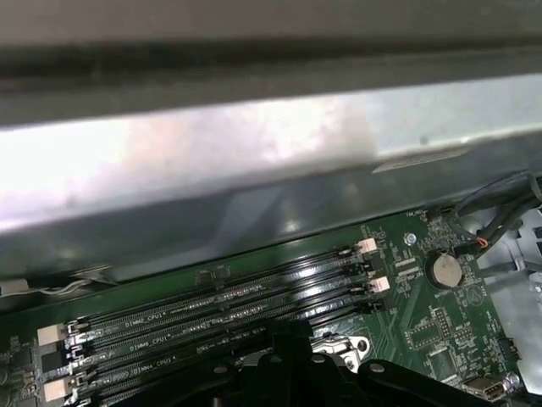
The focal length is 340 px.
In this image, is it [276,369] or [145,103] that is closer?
[145,103]

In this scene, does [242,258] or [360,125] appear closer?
[360,125]

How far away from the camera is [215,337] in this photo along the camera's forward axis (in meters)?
0.162

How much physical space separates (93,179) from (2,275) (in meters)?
0.107

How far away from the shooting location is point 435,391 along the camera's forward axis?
0.093 m

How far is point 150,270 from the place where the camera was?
156 millimetres

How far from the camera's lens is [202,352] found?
0.159 m

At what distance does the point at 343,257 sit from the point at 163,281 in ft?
0.318

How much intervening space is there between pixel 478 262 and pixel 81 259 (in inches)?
9.65

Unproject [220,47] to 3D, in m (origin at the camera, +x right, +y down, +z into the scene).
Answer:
(-0.004, -0.013, 0.026)

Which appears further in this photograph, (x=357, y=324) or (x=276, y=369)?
(x=357, y=324)

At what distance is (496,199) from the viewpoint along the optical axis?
251 millimetres

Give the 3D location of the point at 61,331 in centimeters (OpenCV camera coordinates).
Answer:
(-8.4, 5.0, 13.3)

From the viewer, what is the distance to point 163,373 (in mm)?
153

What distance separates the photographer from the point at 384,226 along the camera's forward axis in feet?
0.668

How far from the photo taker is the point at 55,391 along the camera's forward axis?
0.127 meters

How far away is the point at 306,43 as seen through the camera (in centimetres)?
2.9

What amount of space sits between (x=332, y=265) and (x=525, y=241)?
167mm

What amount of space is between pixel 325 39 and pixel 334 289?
0.167m

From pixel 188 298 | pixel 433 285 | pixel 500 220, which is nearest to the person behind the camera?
pixel 188 298

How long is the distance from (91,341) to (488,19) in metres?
0.169

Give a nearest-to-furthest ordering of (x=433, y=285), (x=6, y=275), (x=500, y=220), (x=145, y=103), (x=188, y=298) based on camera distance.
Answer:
(x=145, y=103), (x=6, y=275), (x=188, y=298), (x=433, y=285), (x=500, y=220)

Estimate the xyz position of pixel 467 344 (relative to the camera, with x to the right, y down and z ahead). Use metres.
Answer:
(0.118, 0.082, 0.198)
